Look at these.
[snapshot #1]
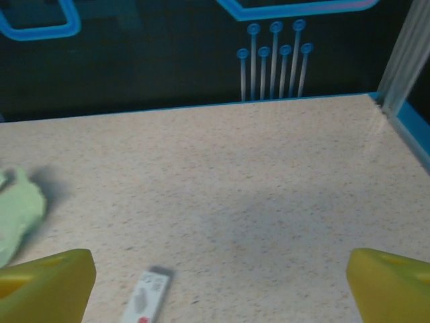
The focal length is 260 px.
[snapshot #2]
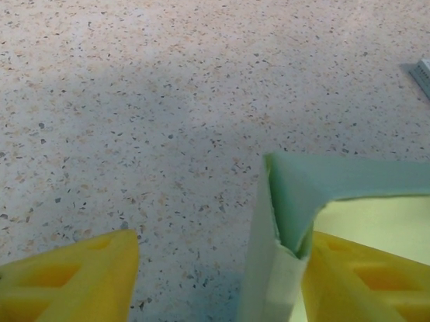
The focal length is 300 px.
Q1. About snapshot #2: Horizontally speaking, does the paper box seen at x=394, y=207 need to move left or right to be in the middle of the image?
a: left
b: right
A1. a: left

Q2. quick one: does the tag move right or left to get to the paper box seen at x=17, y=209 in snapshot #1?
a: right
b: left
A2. b: left

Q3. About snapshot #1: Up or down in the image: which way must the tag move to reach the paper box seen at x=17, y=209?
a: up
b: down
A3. a: up

